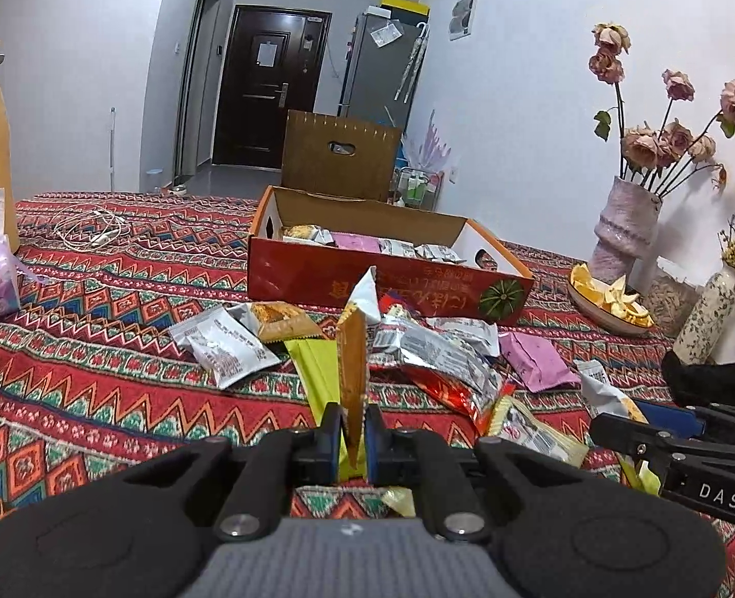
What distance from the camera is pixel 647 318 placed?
0.519 metres

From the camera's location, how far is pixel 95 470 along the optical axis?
0.577ft

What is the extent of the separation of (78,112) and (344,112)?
210.0 cm

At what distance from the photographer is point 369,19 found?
2438mm

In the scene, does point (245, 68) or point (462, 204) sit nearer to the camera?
point (462, 204)

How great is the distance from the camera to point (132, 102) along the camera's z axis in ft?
6.779

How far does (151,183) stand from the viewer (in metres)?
2.582

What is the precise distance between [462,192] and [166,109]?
2457 mm

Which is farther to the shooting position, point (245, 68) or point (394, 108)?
point (245, 68)

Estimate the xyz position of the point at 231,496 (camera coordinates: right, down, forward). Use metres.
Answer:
(-0.026, 0.038, 0.064)

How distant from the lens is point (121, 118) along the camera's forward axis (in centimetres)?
209.7

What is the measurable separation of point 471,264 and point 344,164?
2.670ft

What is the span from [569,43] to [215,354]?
1454 millimetres

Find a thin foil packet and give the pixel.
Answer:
(355, 356)

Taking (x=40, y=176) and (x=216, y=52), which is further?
(x=216, y=52)

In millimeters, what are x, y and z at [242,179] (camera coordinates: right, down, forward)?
(-1336, -1307, 3874)

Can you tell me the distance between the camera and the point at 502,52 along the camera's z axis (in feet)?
4.811

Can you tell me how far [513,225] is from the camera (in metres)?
1.388
